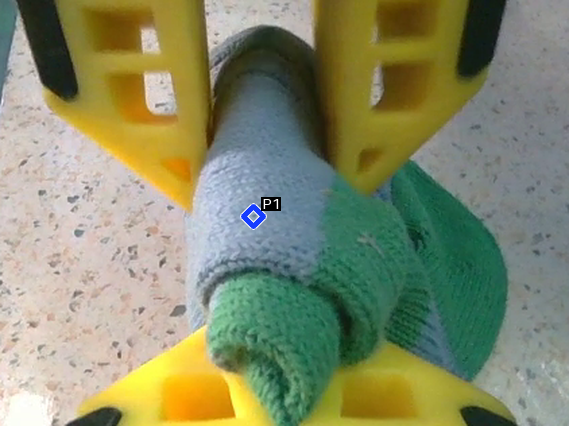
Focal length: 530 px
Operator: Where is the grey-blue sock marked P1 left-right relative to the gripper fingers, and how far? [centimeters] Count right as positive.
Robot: -0.5
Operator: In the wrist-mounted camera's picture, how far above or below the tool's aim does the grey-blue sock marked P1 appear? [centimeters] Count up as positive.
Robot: 3.2
